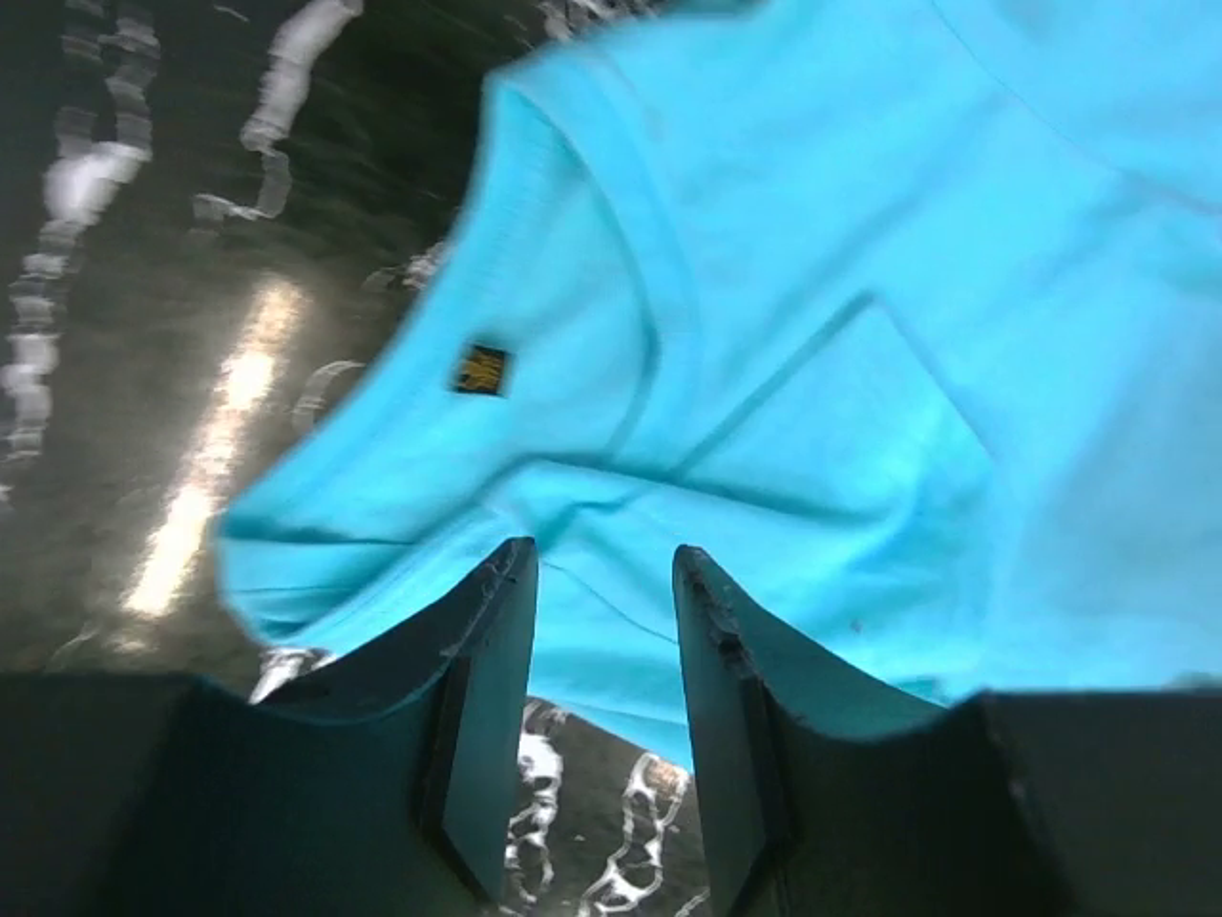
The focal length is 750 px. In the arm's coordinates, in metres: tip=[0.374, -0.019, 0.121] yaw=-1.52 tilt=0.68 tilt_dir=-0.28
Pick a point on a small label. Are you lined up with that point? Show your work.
Small label: pixel (482, 365)
Spot straight below the gripper: (525, 451)
Gap right in the picture ≈ -0.014 m
Gap up in the picture ≈ 0.030 m
Picture right, in the arm's axes = (cos(yaw), sin(yaw)) = (cos(-1.52), sin(-1.52)) = (0.051, -0.999)
Picture up, in the arm's axes = (-sin(yaw), cos(yaw)) = (0.999, 0.051)
Move = gap right × picture right + gap up × picture up = -0.014 × (0.051, -0.999) + 0.030 × (0.999, 0.051) = (0.029, 0.016) m
New position = tip + move = (0.374, -0.019) + (0.029, 0.016) = (0.403, -0.003) m
Length of the move = √(0.029² + 0.016²) = 0.033 m
Lined up (within 0.02 m)? 0.033 ≥ 0.02, so no
